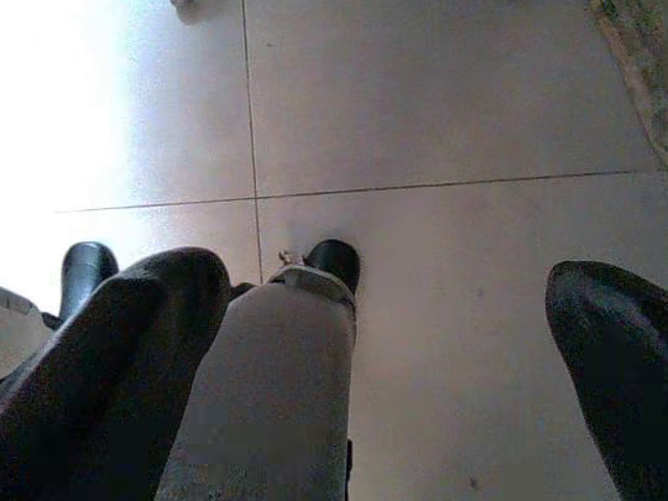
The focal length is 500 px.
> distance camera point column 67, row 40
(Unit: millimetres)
599 mm
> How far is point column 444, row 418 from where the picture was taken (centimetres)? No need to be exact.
61 cm
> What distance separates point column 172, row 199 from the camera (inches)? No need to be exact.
24 in
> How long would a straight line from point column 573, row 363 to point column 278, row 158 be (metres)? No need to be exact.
0.54 m
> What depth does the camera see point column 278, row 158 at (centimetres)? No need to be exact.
60 cm
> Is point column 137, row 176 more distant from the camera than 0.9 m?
No
